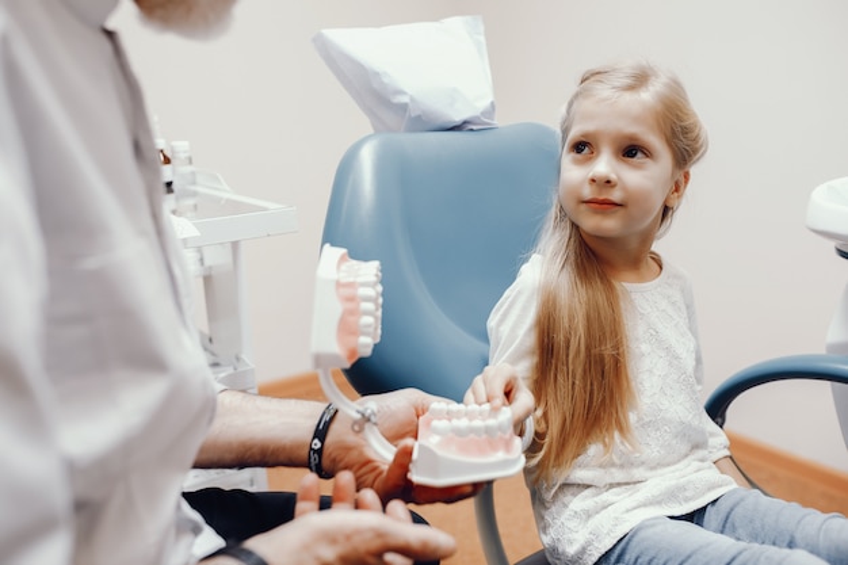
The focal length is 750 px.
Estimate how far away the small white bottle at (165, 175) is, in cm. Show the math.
Edge pixels: (162, 139), (173, 212)
Actual size: about 14.4 cm
Size in the image = sqrt((173 - 162)^2 + (212 - 139)^2) = 74 px
Distance from the camera = focal length * actual size / size in the image = 750 * 14.4 / 74 = 145.9 cm
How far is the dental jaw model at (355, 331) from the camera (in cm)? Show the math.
Edge pixels: (317, 264), (518, 472)
Actual size: about 26.3 cm
Size in the image = sqrt((518 - 317)^2 + (472 - 264)^2) = 289 px
Distance from the camera = focal length * actual size / size in the image = 750 * 26.3 / 289 = 68.3 cm
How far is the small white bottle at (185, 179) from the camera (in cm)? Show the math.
Edge pixels: (181, 140), (188, 217)
Actual size: about 16.9 cm
Size in the image = sqrt((188 - 181)^2 + (217 - 140)^2) = 77 px
Distance from the camera = focal length * actual size / size in the image = 750 * 16.9 / 77 = 164.6 cm
